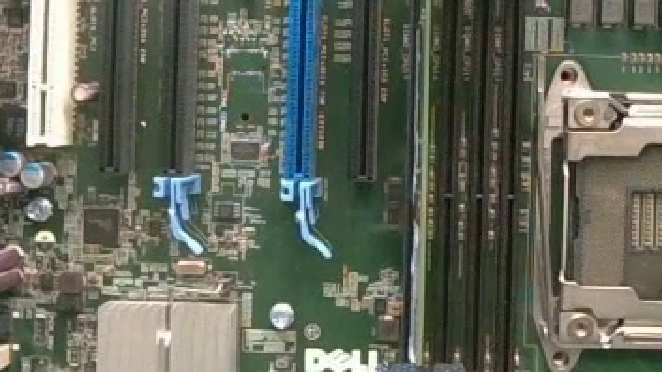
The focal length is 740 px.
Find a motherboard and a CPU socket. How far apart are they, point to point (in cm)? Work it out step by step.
Motherboard: at (257, 273), depth ≈ 24.8 cm
CPU socket: at (661, 209), depth ≈ 24.6 cm
Difference across the image ≈ 13.7 cm
Depth difference = 24.8 - 24.6 = 0.2 cm
Distance = sqrt(difference across the image^2 + depth difference^2) = sqrt(13.7^2 + 0.2^2) = 13.7 cm
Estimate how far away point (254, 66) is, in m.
0.25
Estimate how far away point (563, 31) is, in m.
0.25
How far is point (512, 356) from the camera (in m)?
0.24
